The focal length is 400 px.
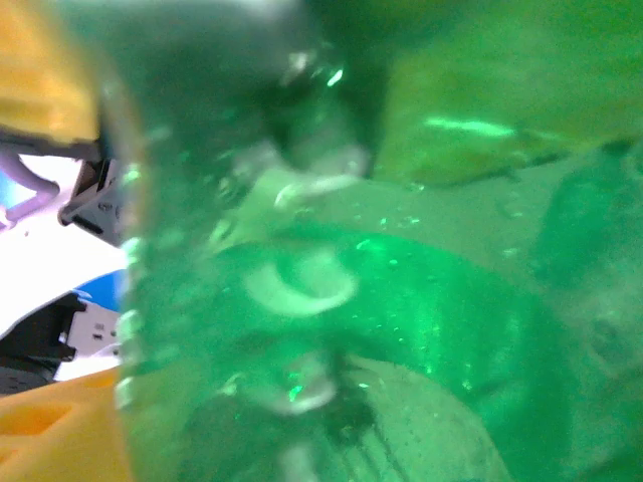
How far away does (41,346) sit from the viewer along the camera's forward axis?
0.357 metres

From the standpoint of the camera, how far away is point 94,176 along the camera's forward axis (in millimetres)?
216

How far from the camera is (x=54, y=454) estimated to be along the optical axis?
0.060 metres

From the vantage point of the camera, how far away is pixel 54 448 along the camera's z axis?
0.196 feet

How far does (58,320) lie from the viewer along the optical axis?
0.373 meters
